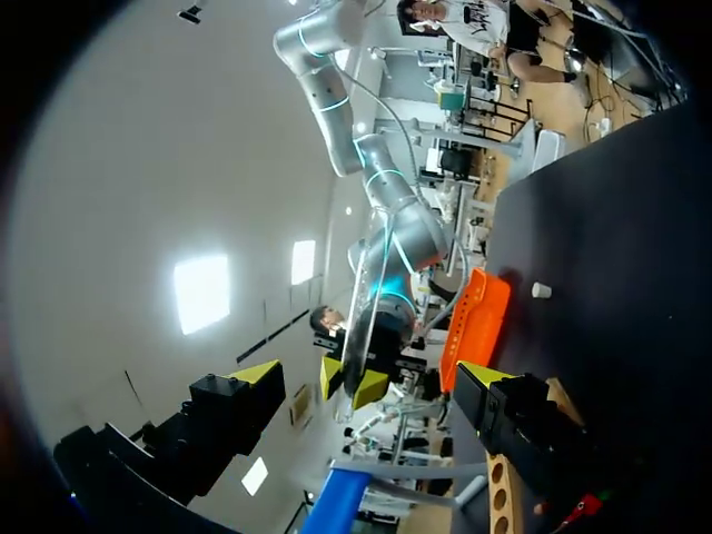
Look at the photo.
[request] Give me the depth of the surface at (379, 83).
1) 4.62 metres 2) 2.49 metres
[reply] 1)
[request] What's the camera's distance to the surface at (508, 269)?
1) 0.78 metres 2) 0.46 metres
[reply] 2)
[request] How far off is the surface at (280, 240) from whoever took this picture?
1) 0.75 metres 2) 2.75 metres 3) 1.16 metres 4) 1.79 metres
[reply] 2)
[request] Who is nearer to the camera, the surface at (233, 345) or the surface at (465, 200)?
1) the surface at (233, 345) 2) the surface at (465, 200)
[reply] 2)
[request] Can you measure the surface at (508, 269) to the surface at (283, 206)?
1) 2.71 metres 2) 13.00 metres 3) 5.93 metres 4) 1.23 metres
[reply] 1)
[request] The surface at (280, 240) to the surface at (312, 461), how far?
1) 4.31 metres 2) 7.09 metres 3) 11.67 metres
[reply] 1)
